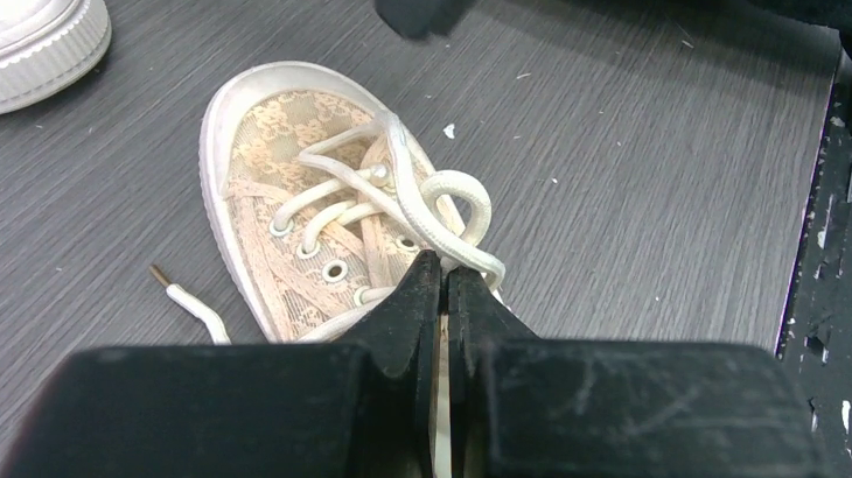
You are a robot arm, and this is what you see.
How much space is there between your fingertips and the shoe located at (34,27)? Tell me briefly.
Roughly 0.230 m.
